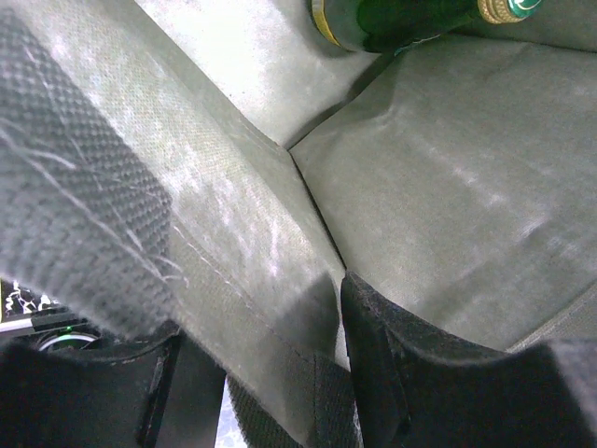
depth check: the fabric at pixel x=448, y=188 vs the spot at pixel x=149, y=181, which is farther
The fabric at pixel x=448, y=188

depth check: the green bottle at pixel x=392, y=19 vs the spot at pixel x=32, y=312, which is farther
The spot at pixel x=32, y=312

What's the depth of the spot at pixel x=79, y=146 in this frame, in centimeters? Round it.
8 cm

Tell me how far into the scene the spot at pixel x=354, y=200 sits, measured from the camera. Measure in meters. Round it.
0.25 m

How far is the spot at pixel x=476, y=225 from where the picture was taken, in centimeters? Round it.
20 cm

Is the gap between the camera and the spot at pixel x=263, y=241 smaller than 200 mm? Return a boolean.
True

